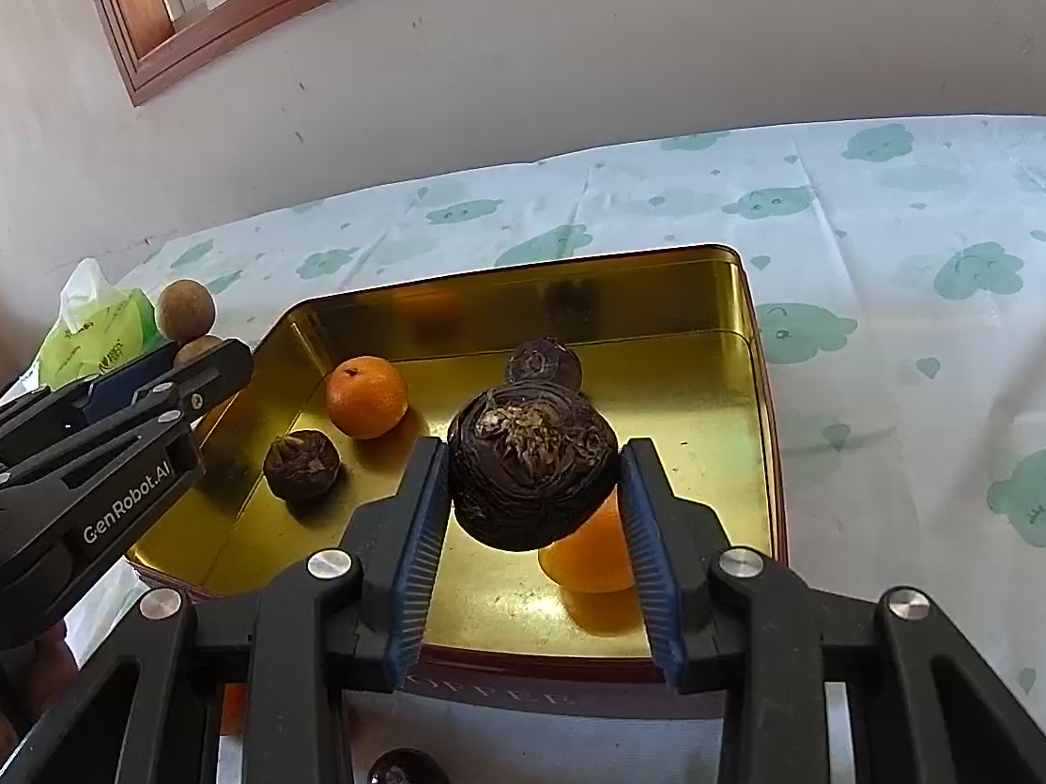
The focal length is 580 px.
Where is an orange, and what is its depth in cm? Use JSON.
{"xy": [367, 388], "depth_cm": 26.2}
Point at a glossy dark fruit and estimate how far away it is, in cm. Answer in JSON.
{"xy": [545, 358], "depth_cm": 25.3}
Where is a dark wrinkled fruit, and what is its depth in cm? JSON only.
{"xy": [534, 459], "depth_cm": 11.2}
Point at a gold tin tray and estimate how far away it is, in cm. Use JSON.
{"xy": [659, 328], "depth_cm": 27.3}
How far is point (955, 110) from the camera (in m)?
0.473
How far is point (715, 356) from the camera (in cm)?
25.6
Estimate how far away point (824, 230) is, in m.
0.316
